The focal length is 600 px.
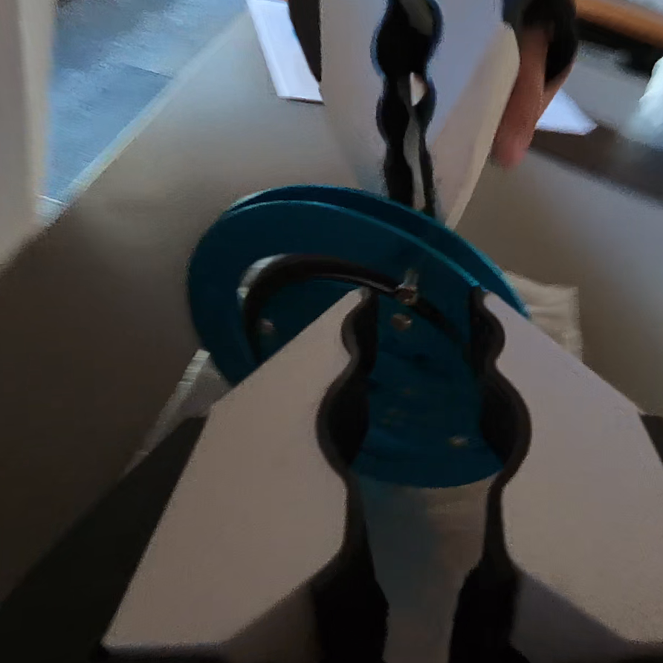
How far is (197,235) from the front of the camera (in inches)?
13.23

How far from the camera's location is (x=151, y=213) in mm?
345

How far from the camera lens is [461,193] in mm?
172

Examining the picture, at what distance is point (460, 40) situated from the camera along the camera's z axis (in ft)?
0.582
